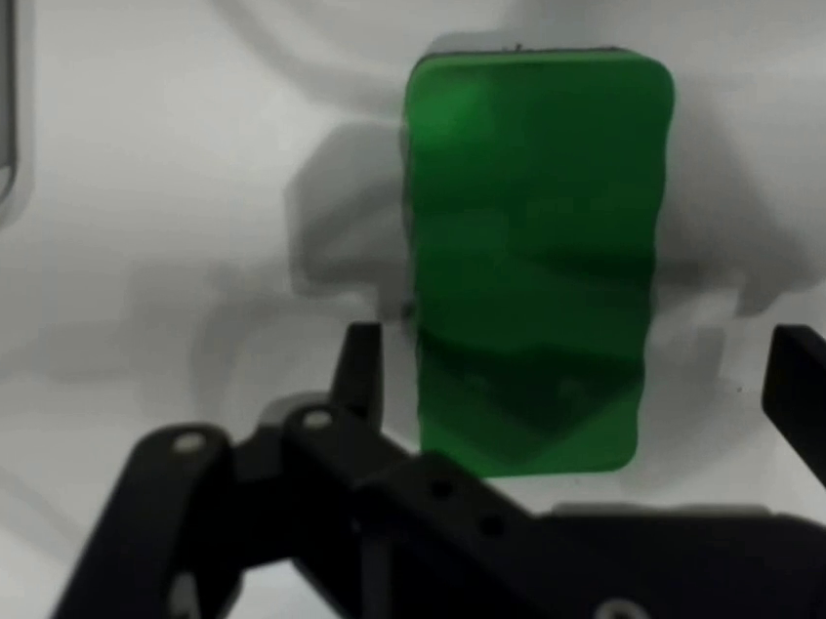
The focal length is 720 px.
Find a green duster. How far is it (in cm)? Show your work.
Position in the image: (540, 238)
Edge pixels: (410, 263), (655, 263)
Size in pixels = 655 - 410 = 245 px
Real size ~ 5.5 cm
Depth = focal length * real size / size in pixels = 720 * 5.5 / 245 = 16.2 cm
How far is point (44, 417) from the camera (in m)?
0.19
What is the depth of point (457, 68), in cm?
14.4
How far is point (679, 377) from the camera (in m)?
0.19
